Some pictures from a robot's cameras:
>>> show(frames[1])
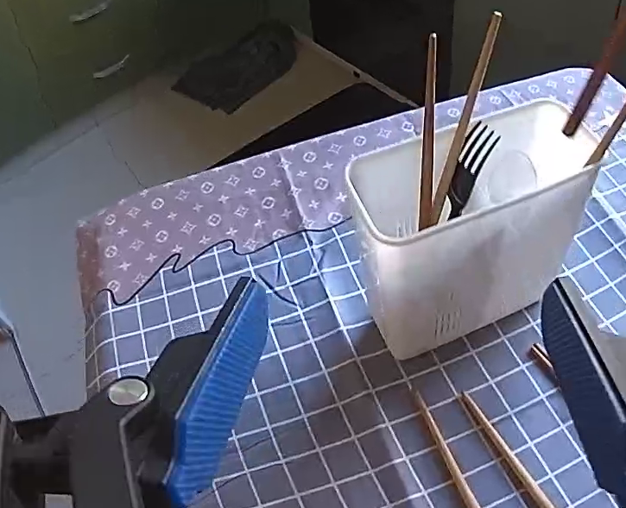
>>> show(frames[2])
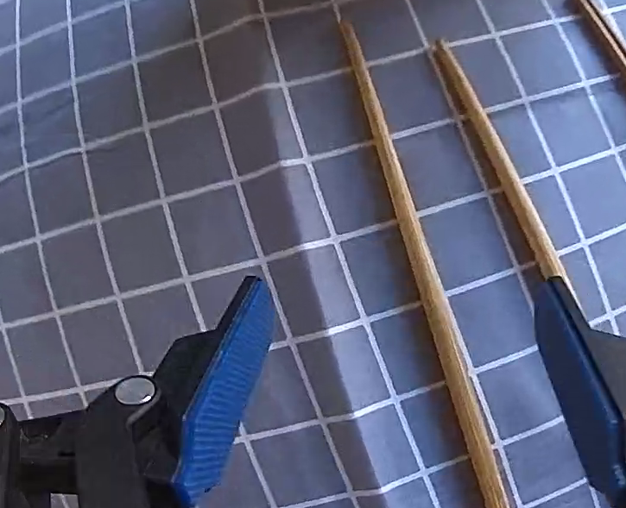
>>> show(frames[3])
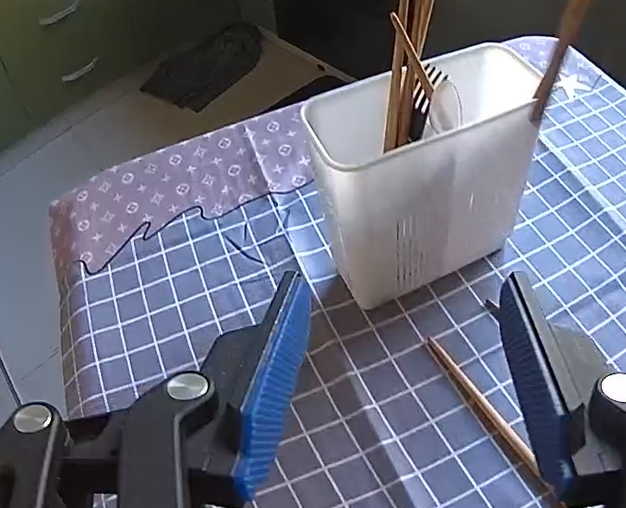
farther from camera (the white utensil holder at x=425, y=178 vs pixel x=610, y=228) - Pixel x=610, y=228.
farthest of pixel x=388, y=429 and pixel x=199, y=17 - Pixel x=199, y=17.
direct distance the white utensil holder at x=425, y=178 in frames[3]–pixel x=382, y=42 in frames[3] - 1200 millimetres.
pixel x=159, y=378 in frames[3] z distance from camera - 380 millimetres.
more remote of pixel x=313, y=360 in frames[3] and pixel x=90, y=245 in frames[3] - Pixel x=90, y=245 in frames[3].
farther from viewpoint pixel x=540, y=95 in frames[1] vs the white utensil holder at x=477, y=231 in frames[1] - Pixel x=540, y=95 in frames[1].
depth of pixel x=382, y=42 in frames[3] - 1357 millimetres.
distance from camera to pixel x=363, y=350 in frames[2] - 166 millimetres.
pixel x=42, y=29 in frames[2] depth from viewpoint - 183 millimetres.
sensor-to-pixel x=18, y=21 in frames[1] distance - 1298 millimetres.
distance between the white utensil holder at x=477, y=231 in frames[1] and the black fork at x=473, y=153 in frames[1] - 53 millimetres.
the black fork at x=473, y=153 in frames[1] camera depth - 289 millimetres.
